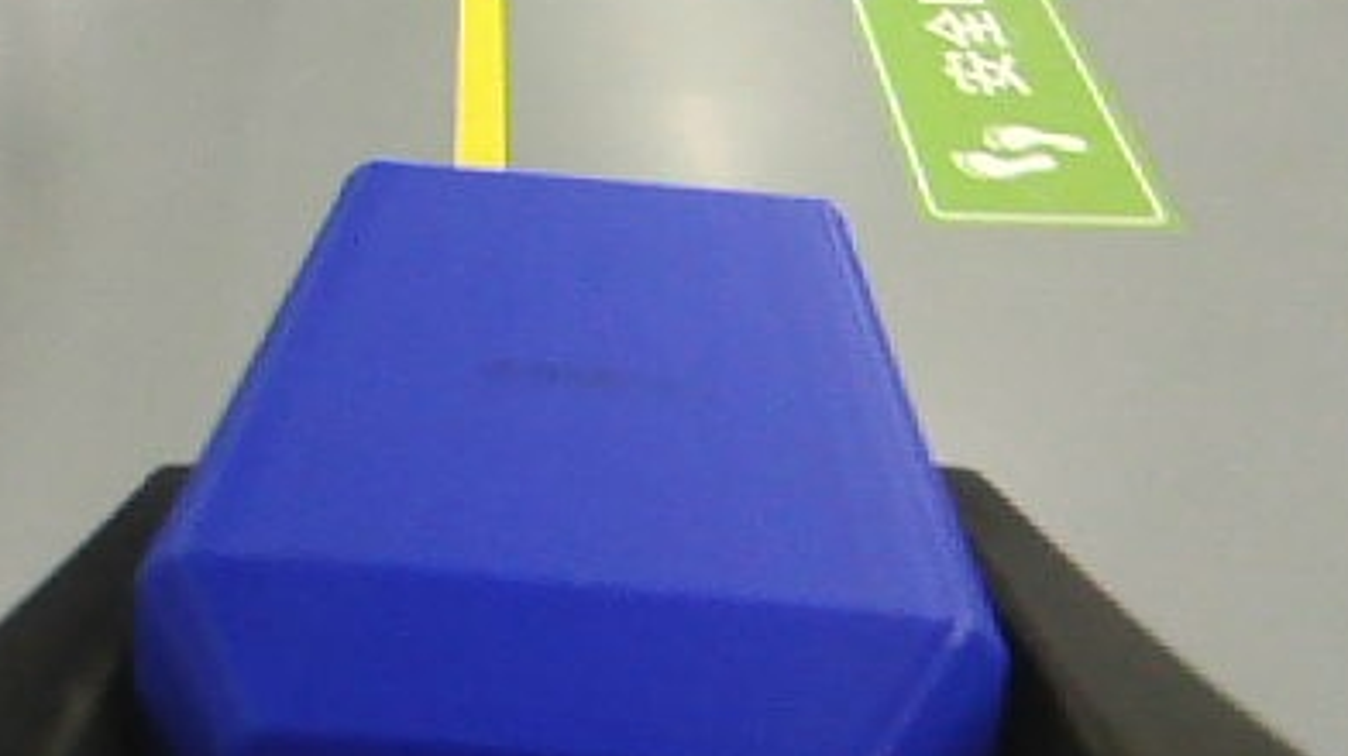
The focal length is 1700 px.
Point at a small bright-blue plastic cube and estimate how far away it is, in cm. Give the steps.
Location: (558, 537)
Edge pixels: (139, 604), (992, 604)
Size in pixels = 992 - 139 = 853 px
Actual size: about 4.6 cm
Depth = focal length * actual size / size in pixels = 1700 * 4.6 / 853 = 9.2 cm
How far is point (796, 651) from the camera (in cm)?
8.9
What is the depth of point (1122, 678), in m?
0.090
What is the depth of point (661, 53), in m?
2.099
